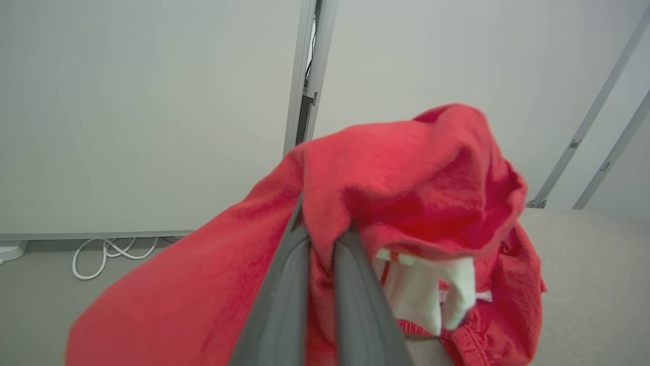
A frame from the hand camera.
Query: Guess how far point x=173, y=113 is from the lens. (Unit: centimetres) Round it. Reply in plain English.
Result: Looking through the camera, point x=173, y=113 is about 55 cm away.
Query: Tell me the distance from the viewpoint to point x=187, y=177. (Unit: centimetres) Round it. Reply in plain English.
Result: Point x=187, y=177 appears at a camera distance of 63 cm.
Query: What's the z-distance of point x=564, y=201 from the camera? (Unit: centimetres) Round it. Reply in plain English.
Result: The distance between the lens and point x=564, y=201 is 103 cm.
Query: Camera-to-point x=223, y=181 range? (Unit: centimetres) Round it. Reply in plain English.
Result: The image puts point x=223, y=181 at a depth of 66 cm.
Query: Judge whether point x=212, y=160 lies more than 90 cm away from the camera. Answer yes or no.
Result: no
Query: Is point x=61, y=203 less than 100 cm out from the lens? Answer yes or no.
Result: yes
